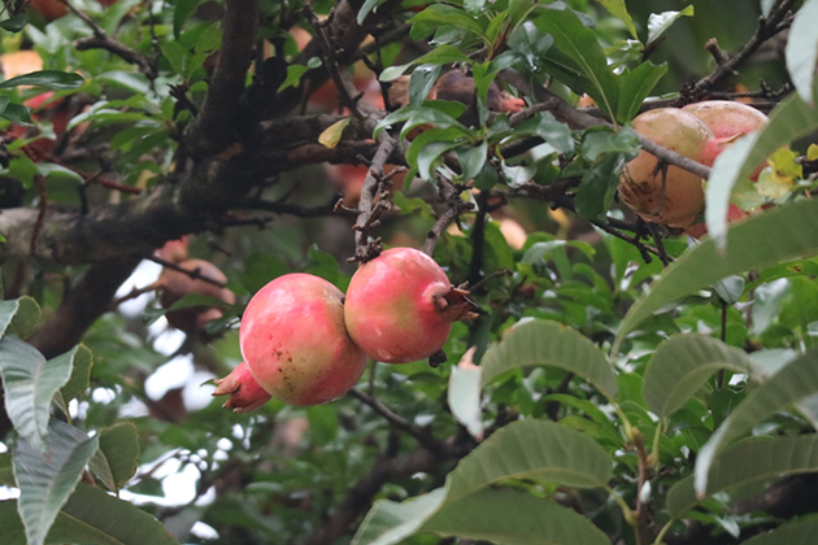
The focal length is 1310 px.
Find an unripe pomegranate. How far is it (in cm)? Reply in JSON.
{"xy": [403, 306], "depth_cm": 82.2}
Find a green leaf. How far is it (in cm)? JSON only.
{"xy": [549, 354], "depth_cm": 71.7}
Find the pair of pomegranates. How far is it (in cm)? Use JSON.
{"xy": [339, 328], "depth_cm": 84.9}
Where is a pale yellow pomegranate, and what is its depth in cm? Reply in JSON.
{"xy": [669, 181], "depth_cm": 84.5}
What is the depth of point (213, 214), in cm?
126.9
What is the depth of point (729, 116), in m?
0.870
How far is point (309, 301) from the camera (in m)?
0.852
